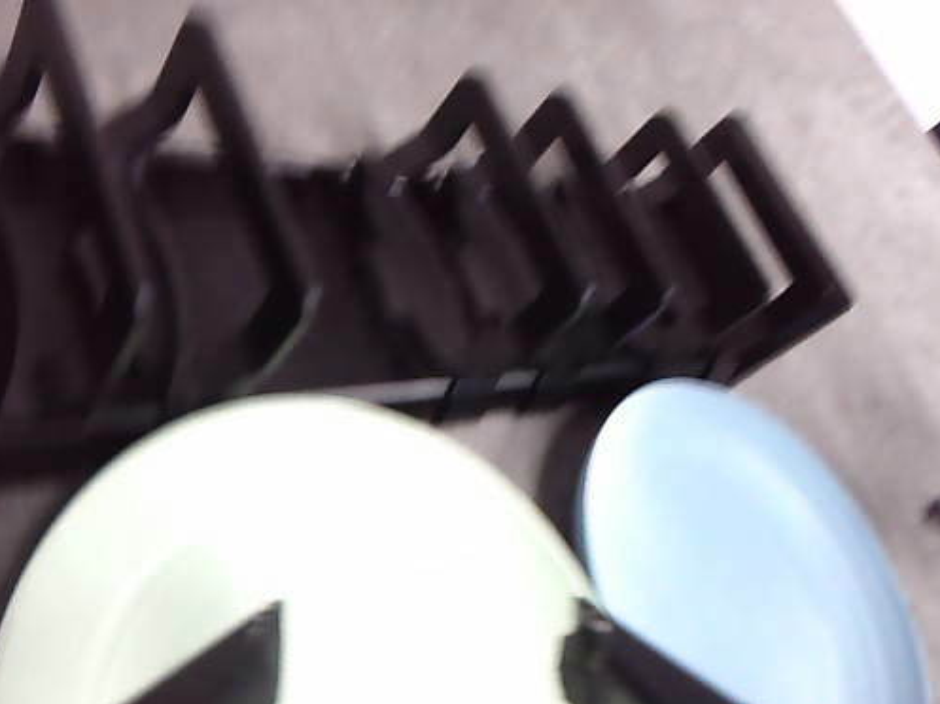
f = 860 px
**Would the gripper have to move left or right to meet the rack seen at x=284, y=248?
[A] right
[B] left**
[B] left

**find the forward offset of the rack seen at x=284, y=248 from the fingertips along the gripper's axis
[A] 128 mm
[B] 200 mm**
[A] 128 mm

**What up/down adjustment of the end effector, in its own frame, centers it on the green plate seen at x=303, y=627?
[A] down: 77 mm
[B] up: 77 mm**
[A] down: 77 mm

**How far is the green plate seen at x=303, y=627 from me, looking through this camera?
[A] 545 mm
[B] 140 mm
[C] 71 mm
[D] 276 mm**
[D] 276 mm

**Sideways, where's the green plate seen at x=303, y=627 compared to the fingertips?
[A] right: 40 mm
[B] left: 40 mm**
[B] left: 40 mm

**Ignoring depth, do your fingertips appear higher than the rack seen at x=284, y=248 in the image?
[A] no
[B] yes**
[A] no

